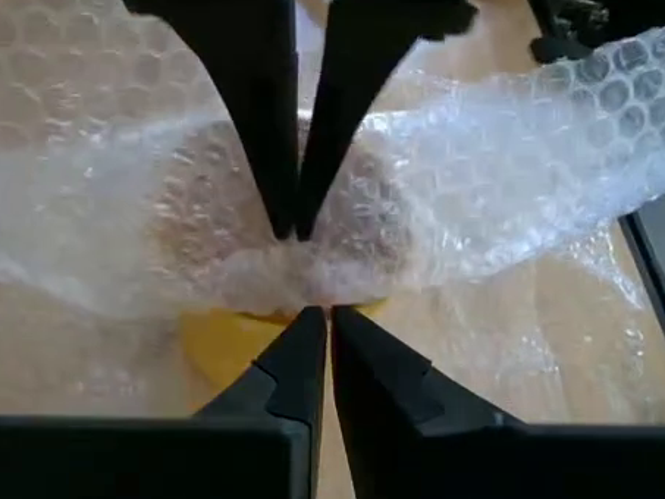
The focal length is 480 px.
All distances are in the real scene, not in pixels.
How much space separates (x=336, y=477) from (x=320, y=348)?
0.508ft

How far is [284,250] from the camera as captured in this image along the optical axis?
0.146 metres

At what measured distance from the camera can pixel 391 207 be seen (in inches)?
5.96

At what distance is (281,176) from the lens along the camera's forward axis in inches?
5.35

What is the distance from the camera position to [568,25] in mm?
489

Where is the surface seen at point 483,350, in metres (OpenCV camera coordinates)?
(0.080, 0.054, 0.262)

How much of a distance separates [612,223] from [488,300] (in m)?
0.120

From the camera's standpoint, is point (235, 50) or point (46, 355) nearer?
point (235, 50)

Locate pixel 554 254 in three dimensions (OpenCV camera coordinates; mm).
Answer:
(135, 3, 307)

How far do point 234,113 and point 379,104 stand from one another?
9.80 inches

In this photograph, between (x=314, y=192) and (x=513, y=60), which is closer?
(x=314, y=192)

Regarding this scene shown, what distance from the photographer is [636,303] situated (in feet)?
0.986

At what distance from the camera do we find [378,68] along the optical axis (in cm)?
11.1

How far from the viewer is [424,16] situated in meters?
0.109

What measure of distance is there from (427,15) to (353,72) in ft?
0.067

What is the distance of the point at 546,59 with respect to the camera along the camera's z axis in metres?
0.425

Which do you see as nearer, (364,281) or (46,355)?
(364,281)
